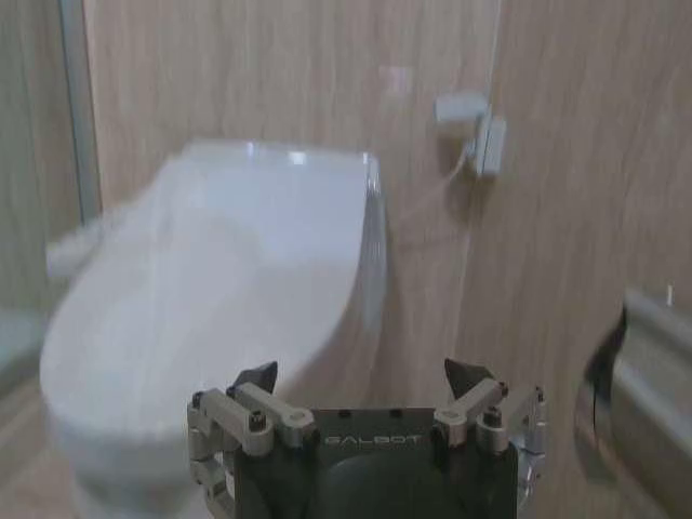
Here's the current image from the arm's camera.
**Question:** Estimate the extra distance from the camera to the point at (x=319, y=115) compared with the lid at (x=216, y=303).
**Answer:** approx. 45.1 centimetres

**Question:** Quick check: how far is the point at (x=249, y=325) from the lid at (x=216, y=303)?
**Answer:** approx. 5.4 centimetres

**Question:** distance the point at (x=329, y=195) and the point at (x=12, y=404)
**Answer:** approx. 86.0 centimetres

